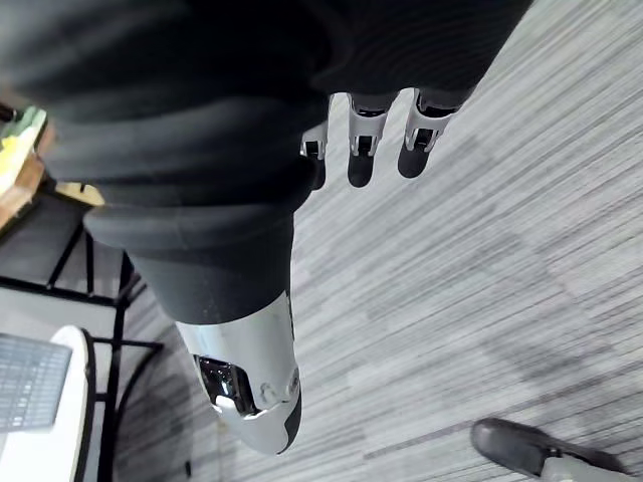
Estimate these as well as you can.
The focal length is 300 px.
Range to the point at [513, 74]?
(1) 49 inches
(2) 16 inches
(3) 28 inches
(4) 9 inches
(3)

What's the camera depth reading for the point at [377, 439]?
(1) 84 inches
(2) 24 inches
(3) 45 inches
(2)

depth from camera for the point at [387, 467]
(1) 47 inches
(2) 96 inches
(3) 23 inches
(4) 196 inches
(3)

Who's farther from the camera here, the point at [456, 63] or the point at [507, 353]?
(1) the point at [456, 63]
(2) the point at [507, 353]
(2)

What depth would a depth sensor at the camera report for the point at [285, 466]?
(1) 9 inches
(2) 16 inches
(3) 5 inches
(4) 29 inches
(4)

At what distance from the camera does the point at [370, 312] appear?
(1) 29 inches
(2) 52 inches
(1)

